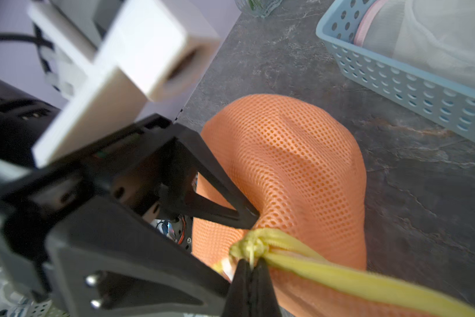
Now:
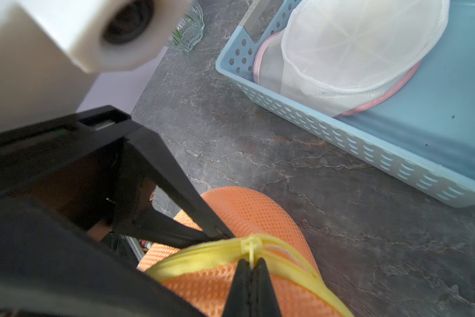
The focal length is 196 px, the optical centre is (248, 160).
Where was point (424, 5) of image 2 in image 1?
out of view
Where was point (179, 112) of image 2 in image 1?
[251, 84]
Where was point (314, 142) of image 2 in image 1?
[430, 130]
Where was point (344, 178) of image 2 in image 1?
[474, 179]
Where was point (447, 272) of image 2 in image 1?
out of view
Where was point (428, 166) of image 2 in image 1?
out of view
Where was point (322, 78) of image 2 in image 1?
[469, 49]
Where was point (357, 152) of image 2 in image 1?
out of view
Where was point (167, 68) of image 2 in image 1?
[238, 36]
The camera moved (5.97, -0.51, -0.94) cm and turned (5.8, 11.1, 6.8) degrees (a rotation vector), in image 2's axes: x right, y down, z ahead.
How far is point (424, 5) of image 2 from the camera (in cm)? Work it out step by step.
Match in image 1: out of view, so can't triangulate
Estimated depth ≈ 18.4 cm
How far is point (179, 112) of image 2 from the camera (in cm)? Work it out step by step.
Match in image 1: (251, 84)
Lens distortion: small, but non-square pixels can throw off triangulation
Estimated depth ≈ 41.7 cm
